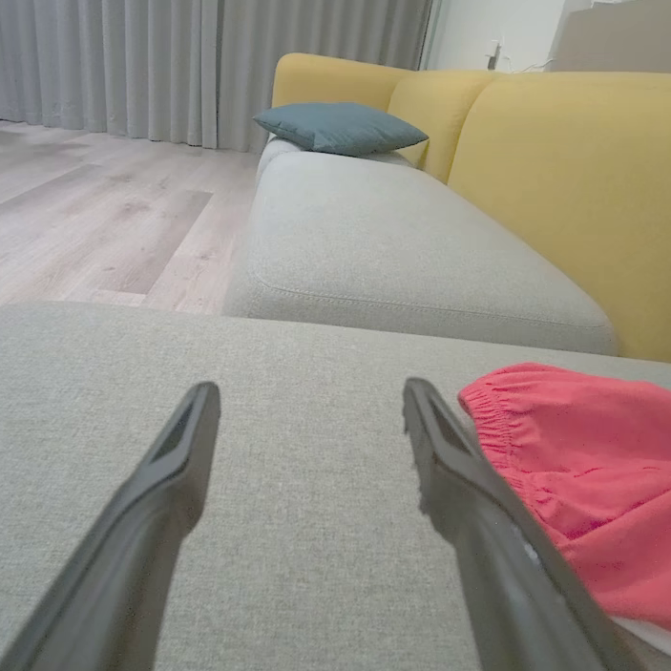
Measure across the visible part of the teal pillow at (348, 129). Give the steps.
Real size ≈ 55.3 cm
Endpoints: (265, 129), (418, 129)
Size in pixels = 418 - 265 = 153 px
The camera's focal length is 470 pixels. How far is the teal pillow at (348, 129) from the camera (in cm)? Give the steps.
Distance = focal length × real size / size in pixels = 470 × 55.3 / 153 = 169.9 cm
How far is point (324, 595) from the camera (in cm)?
20.4
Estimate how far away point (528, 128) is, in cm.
105.4
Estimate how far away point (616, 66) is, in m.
1.25
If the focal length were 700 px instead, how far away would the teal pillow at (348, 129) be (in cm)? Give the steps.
Distance = focal length × real size / size in pixels = 700 × 55.3 / 153 = 253.0 cm
